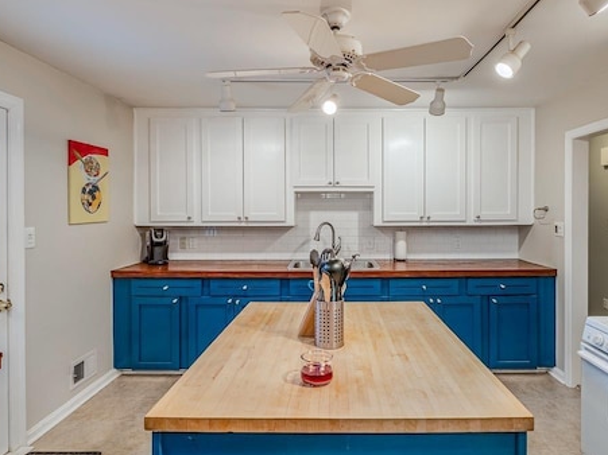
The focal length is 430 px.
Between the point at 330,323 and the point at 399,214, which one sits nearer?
the point at 330,323

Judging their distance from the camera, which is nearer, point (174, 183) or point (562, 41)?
point (562, 41)

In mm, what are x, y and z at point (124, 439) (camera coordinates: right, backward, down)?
(-1096, -2727, 1307)

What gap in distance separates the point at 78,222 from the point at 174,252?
1.21 m

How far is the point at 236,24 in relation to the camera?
2.25 meters

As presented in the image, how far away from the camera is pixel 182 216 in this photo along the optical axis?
160 inches

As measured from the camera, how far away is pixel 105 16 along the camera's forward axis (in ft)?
7.26

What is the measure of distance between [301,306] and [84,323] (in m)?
1.84

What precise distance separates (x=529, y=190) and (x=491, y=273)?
0.94 m

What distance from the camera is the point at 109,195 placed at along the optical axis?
3.66m

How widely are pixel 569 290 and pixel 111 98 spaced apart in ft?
13.1

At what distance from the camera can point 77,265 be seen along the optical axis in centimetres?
322

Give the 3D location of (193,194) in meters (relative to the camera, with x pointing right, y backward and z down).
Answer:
(-1.00, -4.03, -0.30)

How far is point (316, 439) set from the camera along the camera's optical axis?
44.6 inches

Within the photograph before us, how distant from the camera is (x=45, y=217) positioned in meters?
2.88

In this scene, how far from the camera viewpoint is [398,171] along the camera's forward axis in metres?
3.90

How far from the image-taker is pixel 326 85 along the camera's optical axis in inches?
84.1

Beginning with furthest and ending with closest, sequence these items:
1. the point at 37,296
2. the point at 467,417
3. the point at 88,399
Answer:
1. the point at 88,399
2. the point at 37,296
3. the point at 467,417

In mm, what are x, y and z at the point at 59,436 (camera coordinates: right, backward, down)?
(-1501, -2767, 1298)

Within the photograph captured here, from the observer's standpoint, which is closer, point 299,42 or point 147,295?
point 299,42

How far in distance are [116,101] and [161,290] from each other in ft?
5.33

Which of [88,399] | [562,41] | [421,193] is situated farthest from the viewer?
[421,193]

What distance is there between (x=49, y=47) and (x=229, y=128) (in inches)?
63.0
